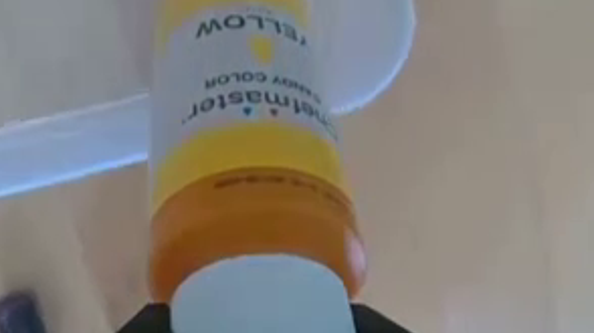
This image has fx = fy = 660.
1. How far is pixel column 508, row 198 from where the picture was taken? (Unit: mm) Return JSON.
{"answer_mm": 293}
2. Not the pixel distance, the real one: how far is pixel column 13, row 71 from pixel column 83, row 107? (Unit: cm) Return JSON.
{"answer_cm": 3.1}
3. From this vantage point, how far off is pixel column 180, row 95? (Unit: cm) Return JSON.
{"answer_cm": 11.5}
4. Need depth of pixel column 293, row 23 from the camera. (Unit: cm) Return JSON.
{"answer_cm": 13.2}
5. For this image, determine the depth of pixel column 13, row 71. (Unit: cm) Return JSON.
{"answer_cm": 24.6}
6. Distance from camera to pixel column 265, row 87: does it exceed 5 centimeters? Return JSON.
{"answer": true}
